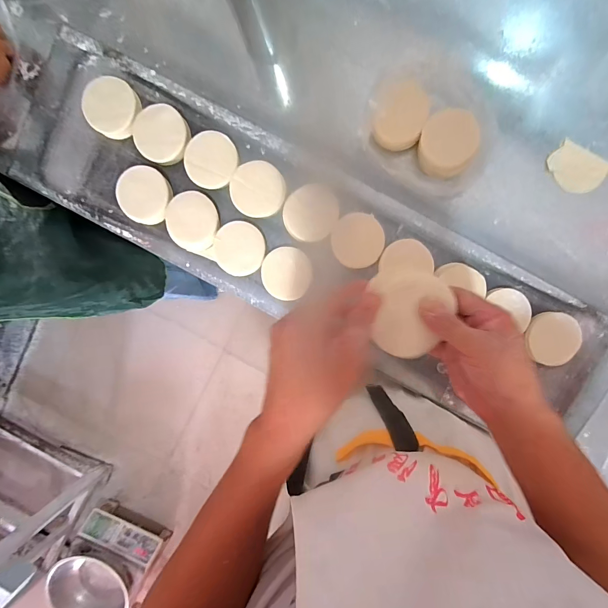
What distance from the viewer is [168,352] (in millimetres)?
1664

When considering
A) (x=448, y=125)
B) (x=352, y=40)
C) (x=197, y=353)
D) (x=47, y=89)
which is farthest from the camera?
(x=197, y=353)

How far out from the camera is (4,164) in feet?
2.266

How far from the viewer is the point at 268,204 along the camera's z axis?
23.01 inches

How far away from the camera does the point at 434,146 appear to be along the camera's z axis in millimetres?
542

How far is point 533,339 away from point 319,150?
48.3 centimetres

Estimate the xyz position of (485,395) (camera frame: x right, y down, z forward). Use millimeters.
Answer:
(173, 87, 305)

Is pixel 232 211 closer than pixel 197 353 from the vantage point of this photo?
Yes

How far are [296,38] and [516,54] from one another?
0.352m

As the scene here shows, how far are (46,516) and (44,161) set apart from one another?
1.266m

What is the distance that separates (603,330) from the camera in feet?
1.807

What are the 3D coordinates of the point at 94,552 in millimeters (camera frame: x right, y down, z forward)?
(-886, 1063, 1469)

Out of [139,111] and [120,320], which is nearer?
[139,111]

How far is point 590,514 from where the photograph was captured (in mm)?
258

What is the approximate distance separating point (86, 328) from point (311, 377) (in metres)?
1.653

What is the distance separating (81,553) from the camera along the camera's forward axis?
1.460m

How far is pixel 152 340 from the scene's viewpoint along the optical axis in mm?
1657

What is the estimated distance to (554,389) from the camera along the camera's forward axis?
22.21 inches

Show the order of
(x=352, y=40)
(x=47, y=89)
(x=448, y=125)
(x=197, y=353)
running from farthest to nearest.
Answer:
1. (x=197, y=353)
2. (x=47, y=89)
3. (x=352, y=40)
4. (x=448, y=125)

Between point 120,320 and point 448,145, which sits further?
point 120,320

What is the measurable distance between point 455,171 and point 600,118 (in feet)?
0.827

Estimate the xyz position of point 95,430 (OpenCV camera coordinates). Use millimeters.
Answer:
(-980, 606, 1675)

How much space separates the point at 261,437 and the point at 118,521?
172.6 centimetres
